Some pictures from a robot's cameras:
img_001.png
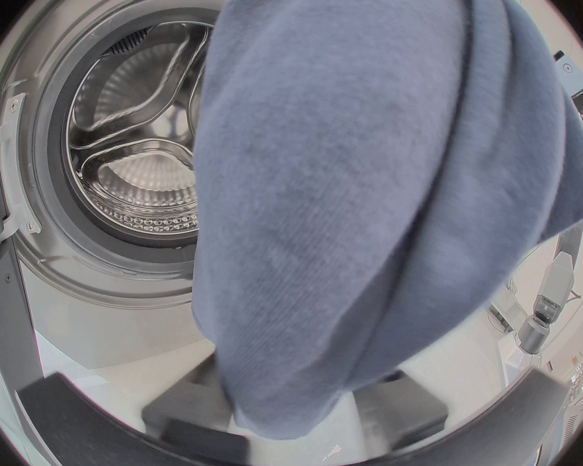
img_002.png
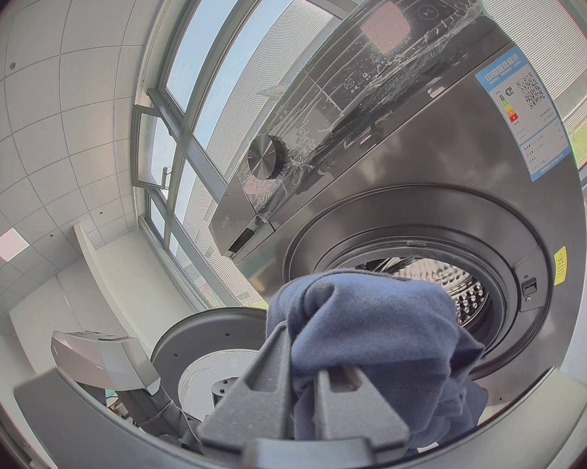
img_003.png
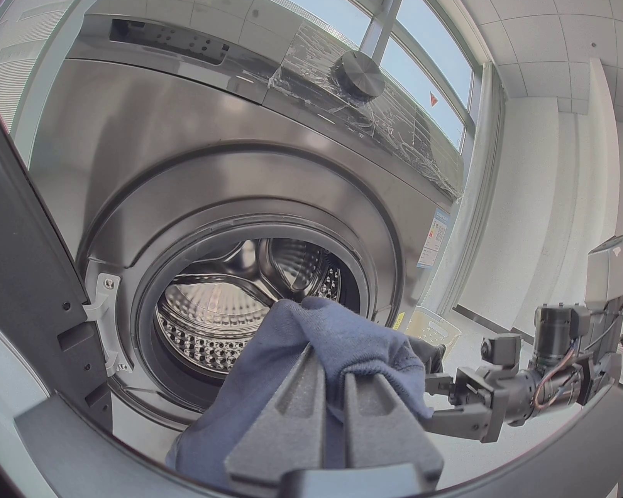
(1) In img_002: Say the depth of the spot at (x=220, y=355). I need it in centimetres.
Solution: About 31.5 cm.
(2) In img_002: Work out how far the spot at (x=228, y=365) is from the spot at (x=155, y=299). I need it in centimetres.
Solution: About 377.1 cm.
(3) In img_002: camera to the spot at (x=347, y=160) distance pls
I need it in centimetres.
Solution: About 17.6 cm.
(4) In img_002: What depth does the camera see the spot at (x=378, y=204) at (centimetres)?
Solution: About 18.7 cm.
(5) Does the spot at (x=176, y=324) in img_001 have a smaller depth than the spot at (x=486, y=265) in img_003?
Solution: Yes.
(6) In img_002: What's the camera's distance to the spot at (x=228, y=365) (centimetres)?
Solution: About 30.4 cm.
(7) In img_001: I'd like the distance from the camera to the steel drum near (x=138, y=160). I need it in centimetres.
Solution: About 29.9 cm.
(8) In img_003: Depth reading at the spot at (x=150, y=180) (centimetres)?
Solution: About 13.8 cm.
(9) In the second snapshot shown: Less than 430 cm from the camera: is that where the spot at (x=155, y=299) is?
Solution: Yes.
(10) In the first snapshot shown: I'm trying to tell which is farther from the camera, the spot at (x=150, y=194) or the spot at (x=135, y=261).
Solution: The spot at (x=150, y=194).
